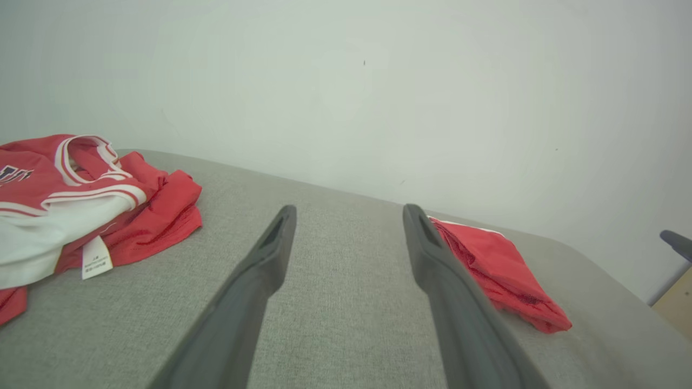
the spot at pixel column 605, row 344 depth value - 32.1 centimeters
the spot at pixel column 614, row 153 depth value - 70.8 centimeters
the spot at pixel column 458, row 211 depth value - 74.5 centimeters
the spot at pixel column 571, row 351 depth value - 29.7 centimeters
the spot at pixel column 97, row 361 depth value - 17.4 centimeters
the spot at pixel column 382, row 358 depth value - 23.1 centimeters
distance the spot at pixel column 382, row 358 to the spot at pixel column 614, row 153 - 91.5 centimeters
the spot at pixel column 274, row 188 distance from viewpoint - 44.0 centimeters
